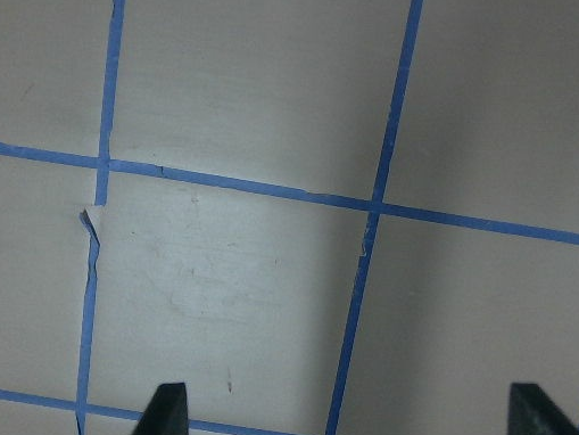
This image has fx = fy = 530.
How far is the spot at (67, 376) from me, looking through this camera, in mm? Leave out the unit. 521
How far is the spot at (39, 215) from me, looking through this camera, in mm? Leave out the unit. 485
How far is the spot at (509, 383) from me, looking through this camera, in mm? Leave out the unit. 510
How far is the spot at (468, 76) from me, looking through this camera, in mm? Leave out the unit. 446
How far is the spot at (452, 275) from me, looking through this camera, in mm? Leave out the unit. 487
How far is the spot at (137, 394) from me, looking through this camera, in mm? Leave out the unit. 524
